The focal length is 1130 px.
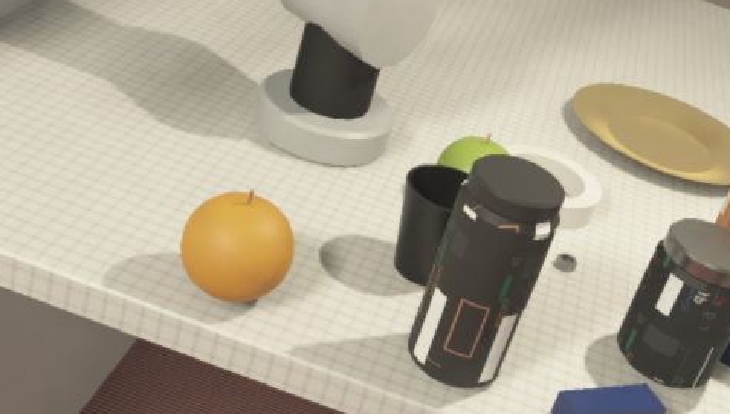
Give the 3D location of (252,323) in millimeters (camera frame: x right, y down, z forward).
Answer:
(-76, 79, 781)

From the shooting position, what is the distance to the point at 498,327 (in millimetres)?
746

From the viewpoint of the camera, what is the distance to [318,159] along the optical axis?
3.228ft

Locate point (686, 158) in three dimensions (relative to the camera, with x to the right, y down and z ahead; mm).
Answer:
(347, -52, 1199)

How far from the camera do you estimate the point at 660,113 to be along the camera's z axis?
1277 mm

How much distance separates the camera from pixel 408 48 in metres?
0.97

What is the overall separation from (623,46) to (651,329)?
725mm

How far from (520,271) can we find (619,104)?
0.60 m

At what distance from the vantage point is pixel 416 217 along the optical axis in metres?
0.84

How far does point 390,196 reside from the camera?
97.5cm

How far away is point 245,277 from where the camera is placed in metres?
0.76

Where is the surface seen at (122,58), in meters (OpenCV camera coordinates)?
(-0.224, -0.138, 1.065)

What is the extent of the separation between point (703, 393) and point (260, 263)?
1.149 ft

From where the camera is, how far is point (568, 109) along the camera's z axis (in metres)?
1.24

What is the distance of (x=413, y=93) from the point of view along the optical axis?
1166mm
